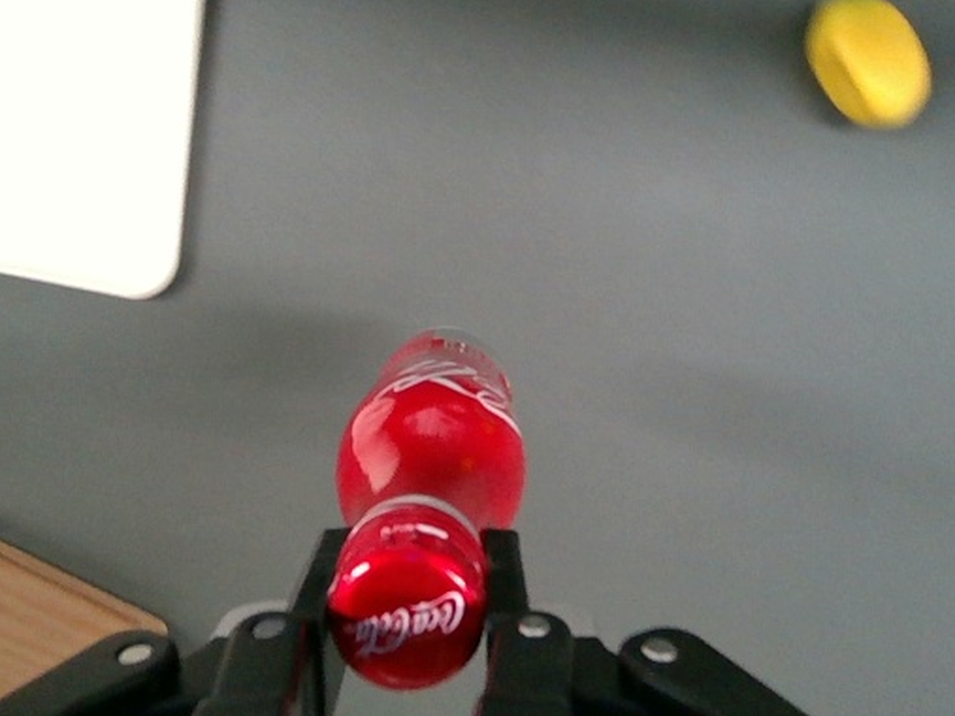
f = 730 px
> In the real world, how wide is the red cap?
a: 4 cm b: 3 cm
b
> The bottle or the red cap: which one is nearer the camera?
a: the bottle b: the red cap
b
